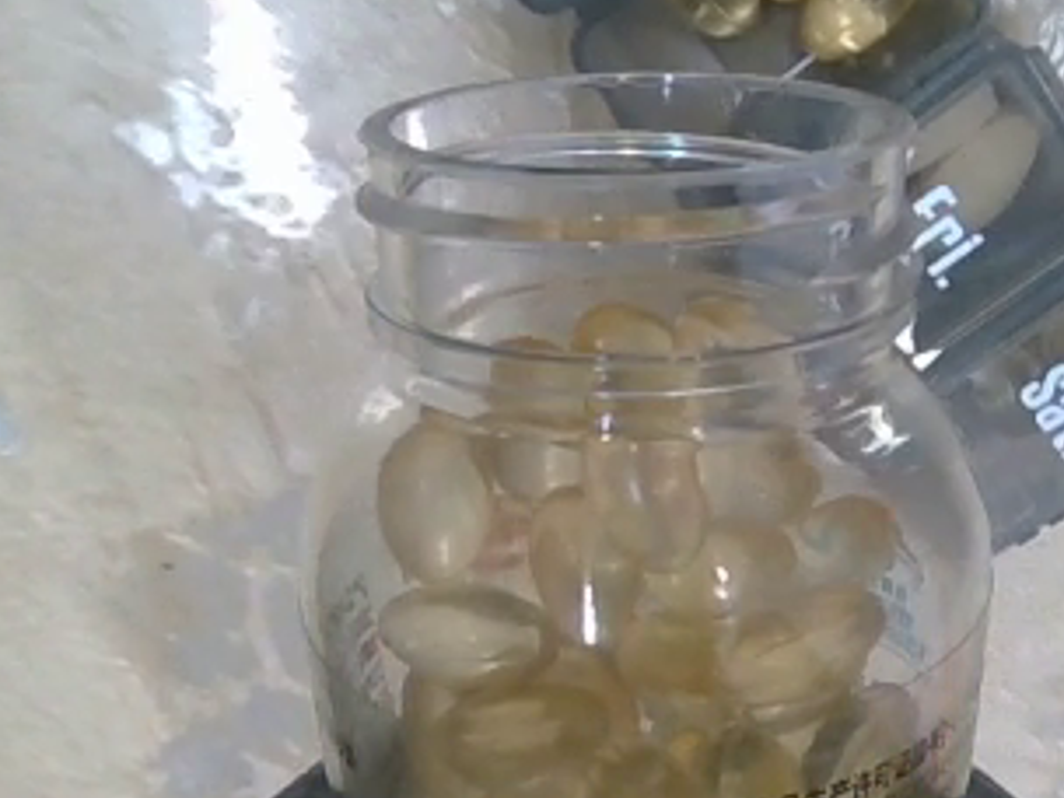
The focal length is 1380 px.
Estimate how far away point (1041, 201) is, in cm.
15.3
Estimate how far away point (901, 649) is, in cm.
9.0
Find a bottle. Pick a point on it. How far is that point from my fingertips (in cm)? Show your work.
Where the fingertips would meet: at (658, 765), depth ≈ 14.9 cm
Bottle: at (649, 526), depth ≈ 8.0 cm
Ahead = object depth − fingertip depth = 8.0 − 14.9 = -6.9 cm
Right of the fingertips ≈ 0.0 cm
Down from the fingertips ≈ -2.2 cm
Distance = √(ahead² + right² + down²) = √((-6.9)² + 0.0² + (-2.2)²) = 7.2 cm
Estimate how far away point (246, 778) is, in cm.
22.6
